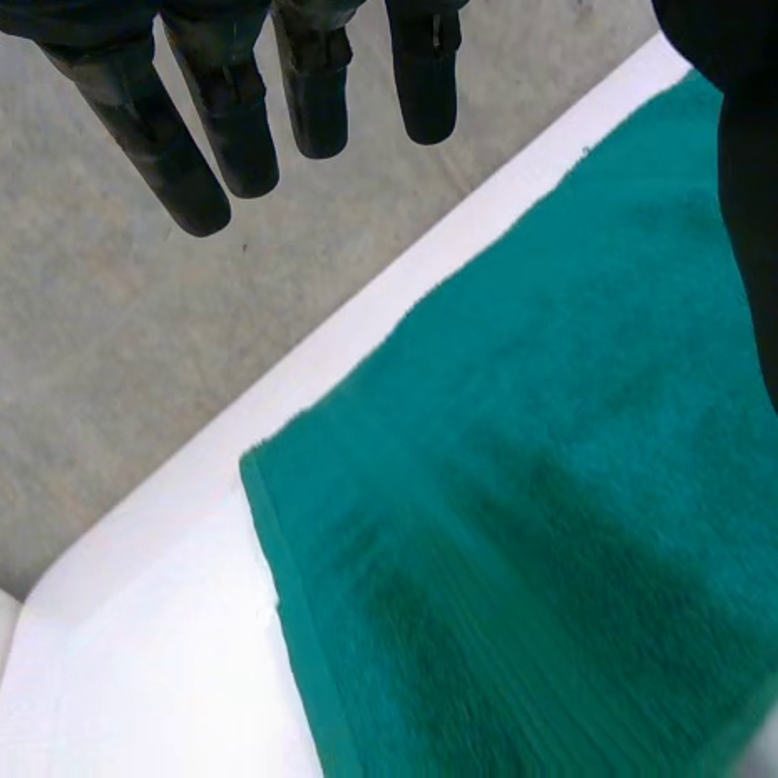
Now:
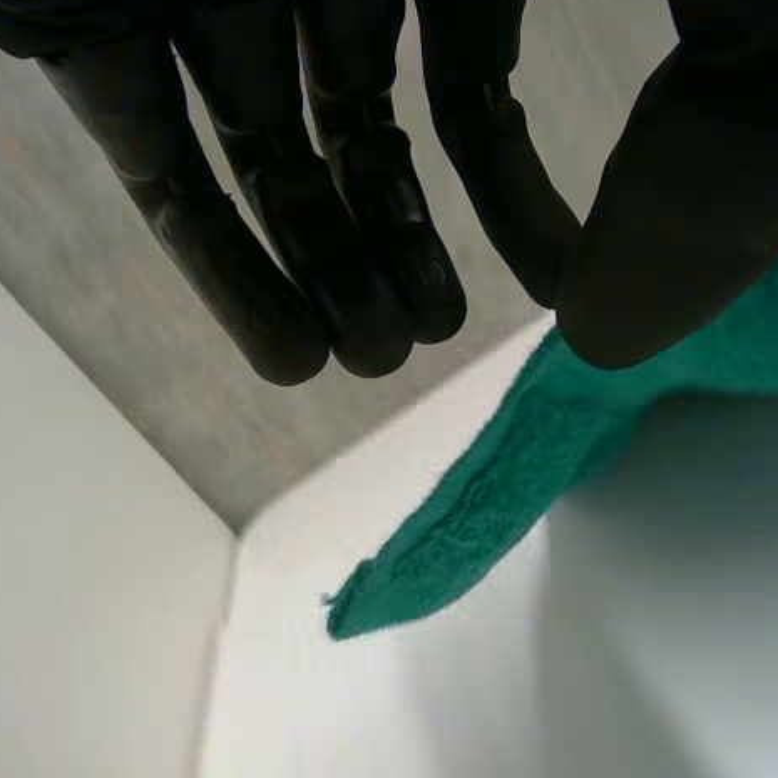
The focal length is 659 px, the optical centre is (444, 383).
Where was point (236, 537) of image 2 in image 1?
[20, 605]
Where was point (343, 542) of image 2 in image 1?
[129, 587]
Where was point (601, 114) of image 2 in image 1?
[380, 80]
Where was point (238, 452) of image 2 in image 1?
[10, 503]
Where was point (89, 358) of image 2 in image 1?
out of view
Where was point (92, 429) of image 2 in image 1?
out of view
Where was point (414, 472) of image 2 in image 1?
[210, 492]
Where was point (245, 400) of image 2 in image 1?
[8, 440]
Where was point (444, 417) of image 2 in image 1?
[247, 425]
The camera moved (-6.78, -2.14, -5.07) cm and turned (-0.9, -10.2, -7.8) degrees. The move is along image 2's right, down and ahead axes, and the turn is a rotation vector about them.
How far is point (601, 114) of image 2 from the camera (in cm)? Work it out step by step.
Same point in image 1: (380, 80)
Lens distortion: small
Without the rotation = (380, 80) rotated by (0.9, 10.2, 7.8) degrees = (540, 68)
Shift in x = 540 - 601 = -61 px
Pixels from centre = 540 - 444 = 96 px
Depth = (focal length * move right - pixels from centre * move ahead) / shift = (659 * (-6.78) - 96 * (-5.07)) / (-61) = (-4468.02 - (-486.72)) / (-61) = -3981.3 / (-61) = 65.3 cm
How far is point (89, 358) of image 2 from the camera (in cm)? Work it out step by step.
Same point in image 1: out of view, so can't triangulate
Estimated depth ≈ 61.1 cm
